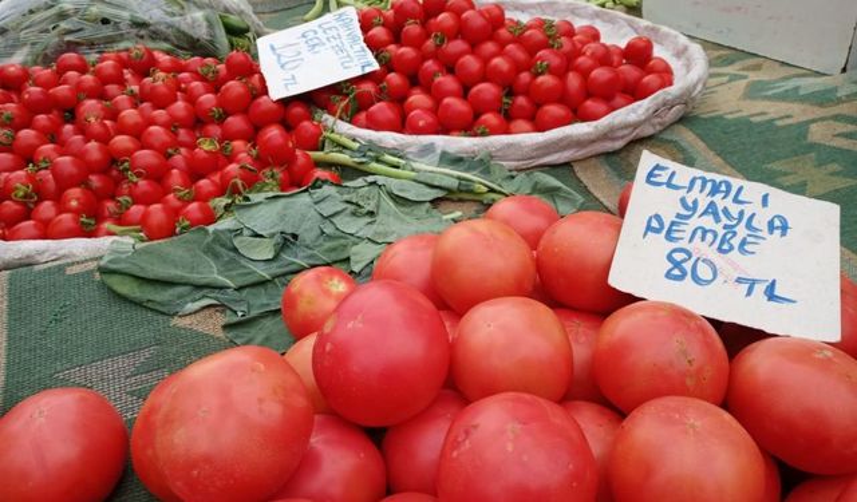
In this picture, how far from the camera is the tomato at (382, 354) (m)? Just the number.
0.425
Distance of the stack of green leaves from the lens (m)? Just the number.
0.769
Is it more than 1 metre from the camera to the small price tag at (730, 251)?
No.
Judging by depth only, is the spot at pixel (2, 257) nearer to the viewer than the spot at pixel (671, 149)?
Yes.
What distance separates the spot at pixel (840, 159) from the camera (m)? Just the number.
0.897
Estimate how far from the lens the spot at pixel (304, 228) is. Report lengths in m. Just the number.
0.786
